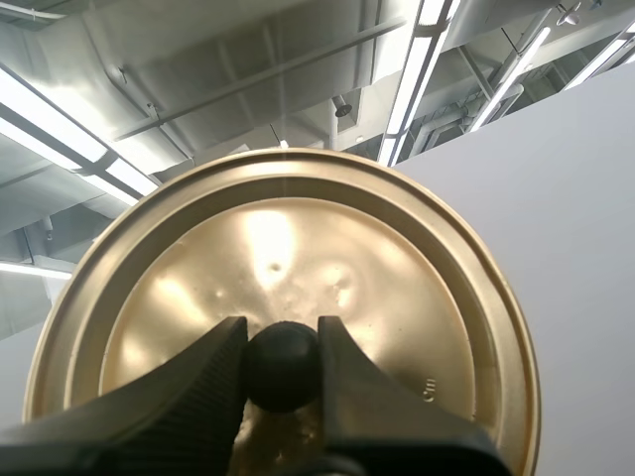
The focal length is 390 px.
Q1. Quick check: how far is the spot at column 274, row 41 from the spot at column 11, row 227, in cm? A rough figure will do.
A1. 174 centimeters or so.

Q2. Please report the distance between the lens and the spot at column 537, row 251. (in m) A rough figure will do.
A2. Close to 0.34 meters.

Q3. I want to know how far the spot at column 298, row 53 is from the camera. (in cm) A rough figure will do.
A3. It's roughly 174 centimeters from the lens.

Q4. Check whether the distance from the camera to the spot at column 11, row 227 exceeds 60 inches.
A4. yes

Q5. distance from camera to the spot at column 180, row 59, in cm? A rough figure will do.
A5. About 158 centimeters from the camera.

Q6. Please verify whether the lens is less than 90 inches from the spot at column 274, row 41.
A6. yes

